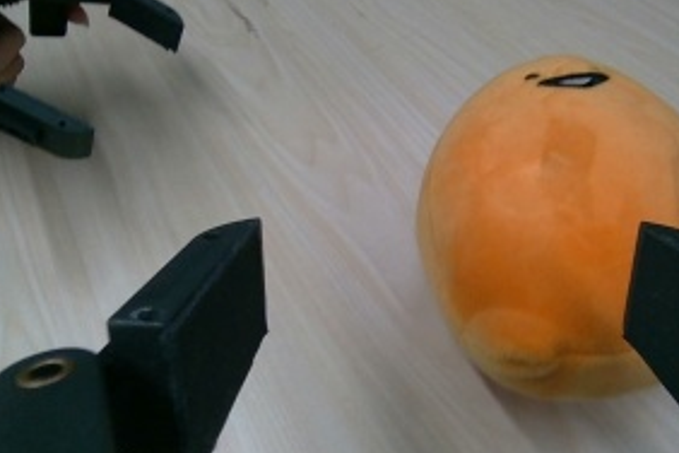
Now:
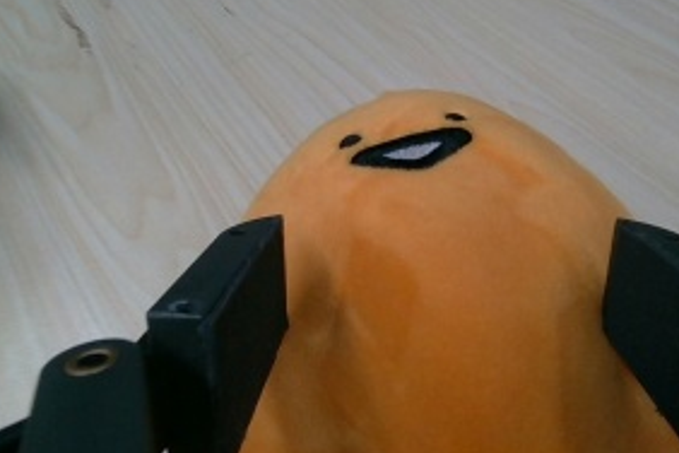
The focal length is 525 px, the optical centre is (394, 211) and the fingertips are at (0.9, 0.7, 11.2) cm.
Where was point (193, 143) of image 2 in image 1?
[347, 105]
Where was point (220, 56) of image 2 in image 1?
[359, 46]
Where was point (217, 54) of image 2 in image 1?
[357, 44]
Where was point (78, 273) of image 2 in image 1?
[272, 184]
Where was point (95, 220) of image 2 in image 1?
[280, 151]
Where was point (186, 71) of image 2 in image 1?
[334, 54]
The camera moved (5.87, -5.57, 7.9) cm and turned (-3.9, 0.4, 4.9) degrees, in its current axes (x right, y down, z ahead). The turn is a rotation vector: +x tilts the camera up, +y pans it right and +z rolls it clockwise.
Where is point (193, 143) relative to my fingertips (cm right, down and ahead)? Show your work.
Same point in image 1: (347, 105)
Lens distortion: small
Corrected for the turn = (347, 105) rotated by (3.9, -0.4, -4.9) degrees = (332, 72)
Shift in x = 332 - 193 = 139 px
Pixels from centre = 332 - 394 = -62 px
Depth = (focal length * move right - pixels from centre * move ahead) / shift = (525 * 5.87 - (-62) * 7.9) / 139 = (3081.75 - (-489.8)) / 139 = 3571.55 / 139 = 25.7 cm
Right of the camera = (x - centre x) * depth / focal length = (193 - 394) * 25.7 / 525 = -9.8 cm
Down from the camera = (y - centre y) * depth / focal length = (143 - 211) * 25.7 / 525 = -3.3 cm
From the fingertips = (right, down, depth) - fingertips = (-9.8, -3.3, 25.7) - (0.9, 0.7, 11.2) = (-10.7, -4.0, 14.5) cm
Between the fingers? no
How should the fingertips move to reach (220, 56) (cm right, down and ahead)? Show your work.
Same point in image 1: (359, 46)
Lens distortion: small
Corrected for the turn = (359, 46) rotated by (3.9, -0.4, -4.9) degrees = (339, 10)
Shift in x = 339 - 220 = 119 px
Pixels from centre = 339 - 394 = -55 px
Depth = (focal length * move right - pixels from centre * move ahead) / shift = (525 * 5.87 - (-55) * 7.9) / 119 = (3081.75 - (-434.5)) / 119 = 3516.25 / 119 = 29.5 cm
Right of the camera = (x - centre x) * depth / focal length = (220 - 394) * 29.5 / 525 = -9.8 cm
Down from the camera = (y - centre y) * depth / focal length = (56 - 211) * 29.5 / 525 = -8.7 cm
From the fingertips = (right, down, depth) - fingertips = (-9.8, -8.7, 29.5) - (0.9, 0.7, 11.2) = (-10.7, -9.4, 18.3) cm
Between the fingers? no
